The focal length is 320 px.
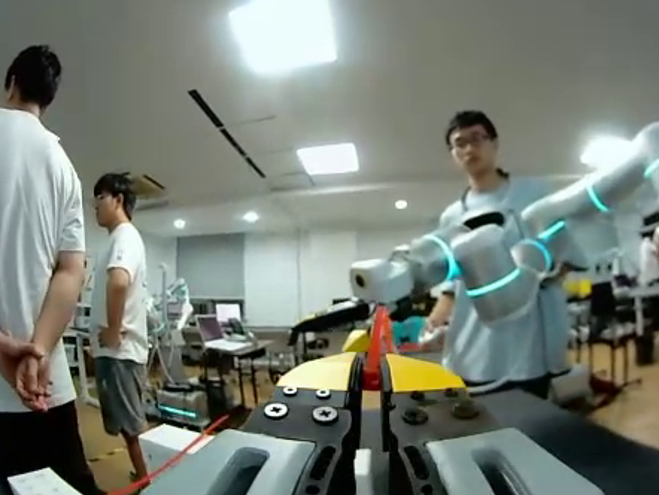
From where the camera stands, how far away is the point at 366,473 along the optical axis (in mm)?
250

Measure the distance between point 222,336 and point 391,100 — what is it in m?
2.462

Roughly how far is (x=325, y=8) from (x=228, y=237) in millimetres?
4521

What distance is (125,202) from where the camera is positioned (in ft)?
4.314

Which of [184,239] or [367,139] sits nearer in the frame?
[367,139]

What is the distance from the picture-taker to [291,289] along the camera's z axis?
200.24 inches

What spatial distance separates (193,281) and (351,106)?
4.428m

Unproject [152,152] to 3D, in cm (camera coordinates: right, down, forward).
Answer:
(-192.3, -94.3, 289.3)

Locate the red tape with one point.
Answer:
[377,340]

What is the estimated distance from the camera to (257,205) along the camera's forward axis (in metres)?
4.425

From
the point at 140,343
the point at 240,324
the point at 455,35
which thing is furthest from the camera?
the point at 240,324

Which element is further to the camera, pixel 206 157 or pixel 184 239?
pixel 184 239

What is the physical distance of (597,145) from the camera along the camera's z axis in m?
2.651

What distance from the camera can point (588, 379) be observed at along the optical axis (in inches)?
65.89

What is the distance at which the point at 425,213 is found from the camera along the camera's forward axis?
4969 mm

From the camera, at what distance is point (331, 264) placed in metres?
5.037

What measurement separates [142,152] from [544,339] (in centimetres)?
362.8

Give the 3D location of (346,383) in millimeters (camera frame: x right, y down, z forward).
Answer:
(4, 42, 91)
